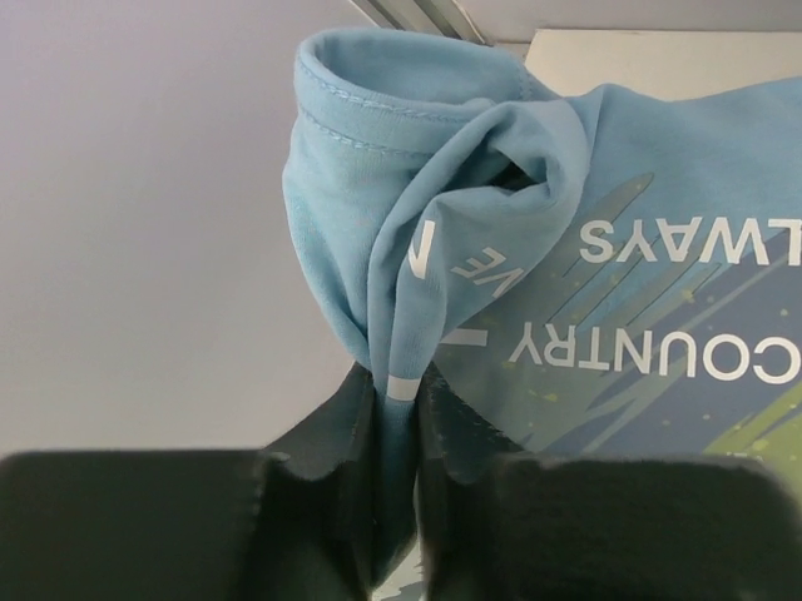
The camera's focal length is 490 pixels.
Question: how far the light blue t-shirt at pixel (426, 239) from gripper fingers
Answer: 5.2 centimeters.

